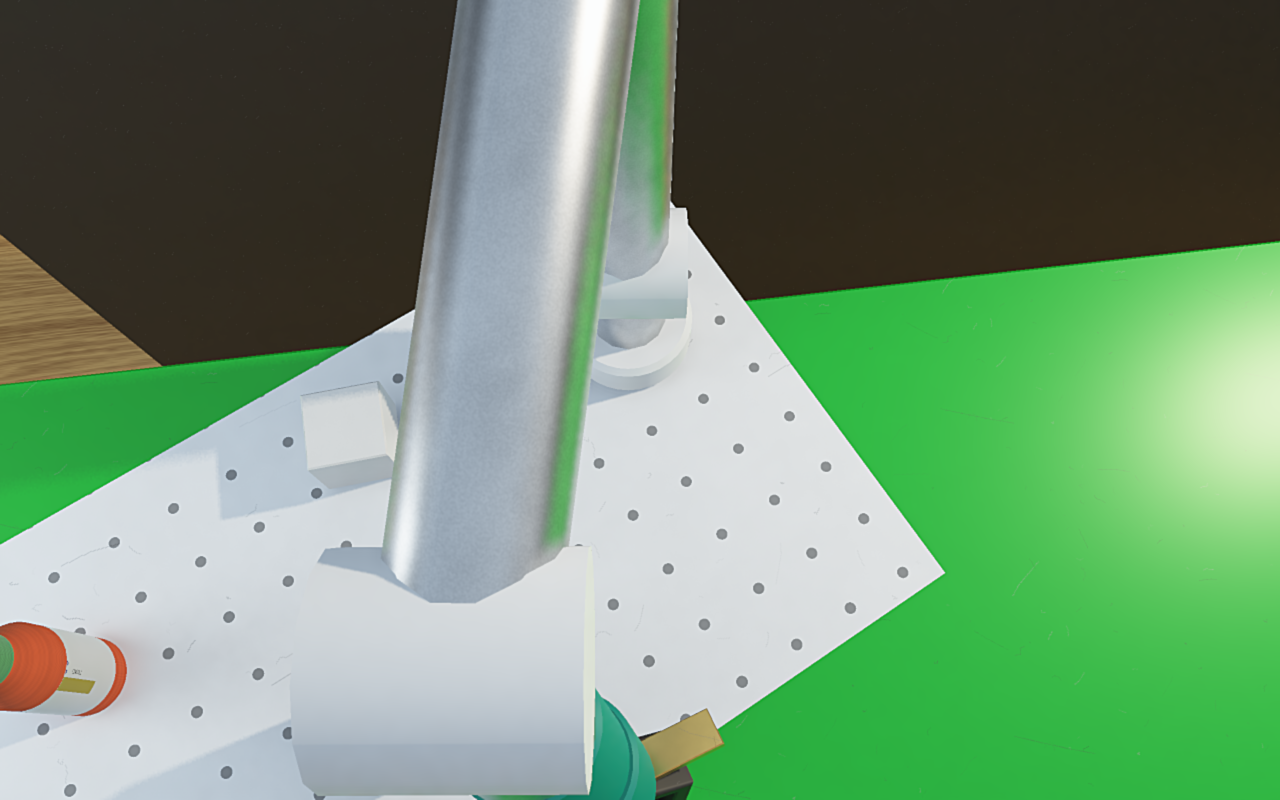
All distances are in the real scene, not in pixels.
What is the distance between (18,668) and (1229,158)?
1.22 m

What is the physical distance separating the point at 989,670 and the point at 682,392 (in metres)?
0.27

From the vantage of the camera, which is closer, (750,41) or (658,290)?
(658,290)

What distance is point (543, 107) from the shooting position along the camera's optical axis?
26.8 centimetres

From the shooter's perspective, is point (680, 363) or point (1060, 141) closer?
point (680, 363)

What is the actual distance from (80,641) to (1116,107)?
3.253 feet

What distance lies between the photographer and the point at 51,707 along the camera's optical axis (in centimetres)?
59.6

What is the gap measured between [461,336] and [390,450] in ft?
1.37

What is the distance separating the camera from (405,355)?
72.7cm

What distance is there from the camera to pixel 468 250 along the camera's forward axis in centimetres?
26.7

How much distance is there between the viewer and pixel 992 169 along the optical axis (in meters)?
1.11

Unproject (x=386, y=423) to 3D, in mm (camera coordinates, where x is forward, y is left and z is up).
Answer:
(668, 162, -15)

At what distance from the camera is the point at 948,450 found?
70.6 cm

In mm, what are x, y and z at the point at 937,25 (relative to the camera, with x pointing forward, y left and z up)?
(869, -247, 311)

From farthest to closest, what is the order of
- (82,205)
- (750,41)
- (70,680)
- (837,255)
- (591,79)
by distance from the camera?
(837,255) > (82,205) > (750,41) > (70,680) > (591,79)

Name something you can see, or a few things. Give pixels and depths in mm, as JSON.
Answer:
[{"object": "block", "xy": [350, 434], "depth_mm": 656}]

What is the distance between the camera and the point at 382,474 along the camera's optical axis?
0.69 m

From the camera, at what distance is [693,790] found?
63.7 cm
